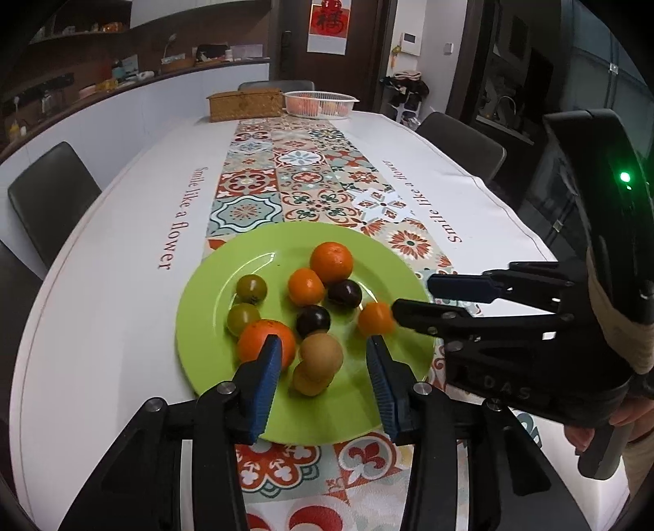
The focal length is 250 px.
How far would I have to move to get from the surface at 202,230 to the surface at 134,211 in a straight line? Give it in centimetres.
16.3 centimetres
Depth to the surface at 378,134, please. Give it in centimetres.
65.5 centimetres
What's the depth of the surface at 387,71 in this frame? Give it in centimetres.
155.6 centimetres
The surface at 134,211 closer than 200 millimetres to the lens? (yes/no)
No
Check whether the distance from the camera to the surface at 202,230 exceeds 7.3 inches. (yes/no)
Yes
